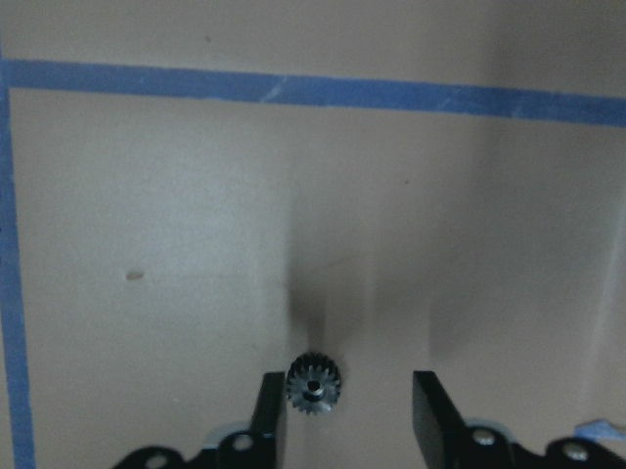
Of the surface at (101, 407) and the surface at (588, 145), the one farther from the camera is the surface at (101, 407).
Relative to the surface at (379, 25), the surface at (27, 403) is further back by 3.6 cm.
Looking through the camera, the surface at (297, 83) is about 16.4 cm away.
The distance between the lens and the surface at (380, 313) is 18.2 cm.
